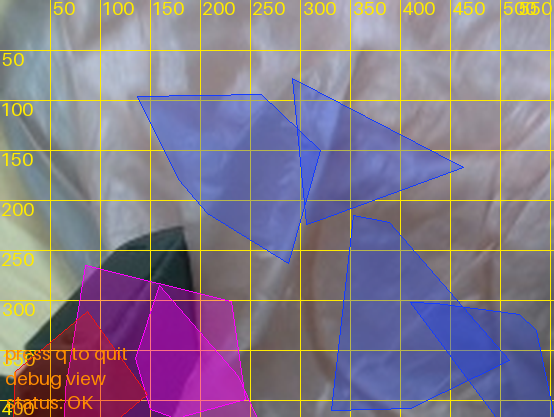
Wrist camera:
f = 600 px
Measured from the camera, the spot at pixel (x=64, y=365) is 6.6 centimetres away.
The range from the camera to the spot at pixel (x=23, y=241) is 14.8 centimetres.
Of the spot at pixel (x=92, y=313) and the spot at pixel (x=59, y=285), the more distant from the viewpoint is the spot at pixel (x=59, y=285).
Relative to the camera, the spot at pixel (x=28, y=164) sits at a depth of 13.5 centimetres.
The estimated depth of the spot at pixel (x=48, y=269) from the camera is 14.2 centimetres.
